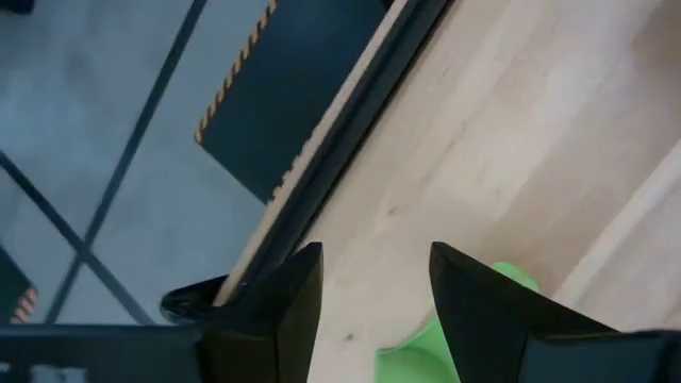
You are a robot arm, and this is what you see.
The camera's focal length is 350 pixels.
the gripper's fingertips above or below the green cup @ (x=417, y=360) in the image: Above.
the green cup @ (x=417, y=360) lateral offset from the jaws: 3.4 centimetres to the right.
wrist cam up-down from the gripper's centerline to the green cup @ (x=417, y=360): 10.9 centimetres down.
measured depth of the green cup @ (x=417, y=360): 20.6 centimetres.
